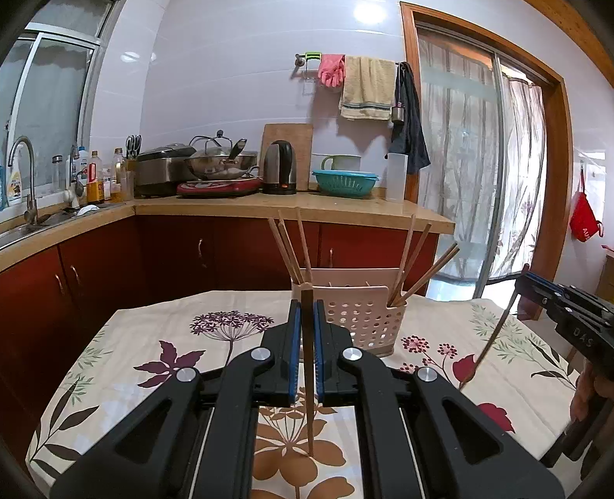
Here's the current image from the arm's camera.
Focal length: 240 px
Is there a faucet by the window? Yes, there is a faucet at the sink by the window.
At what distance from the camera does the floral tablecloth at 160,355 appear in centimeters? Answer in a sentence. From the lens, the floral tablecloth at 160,355 is about 33.3 cm away.
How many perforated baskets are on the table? One basket
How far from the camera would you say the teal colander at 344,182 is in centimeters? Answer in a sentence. The z-distance from the camera to the teal colander at 344,182 is 93.5 cm.
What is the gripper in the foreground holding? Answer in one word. Stick
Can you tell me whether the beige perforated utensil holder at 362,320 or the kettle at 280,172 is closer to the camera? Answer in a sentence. Comparing the beige perforated utensil holder at 362,320 and the kettle at 280,172, the smaller distance from the camera belongs to the beige perforated utensil holder.
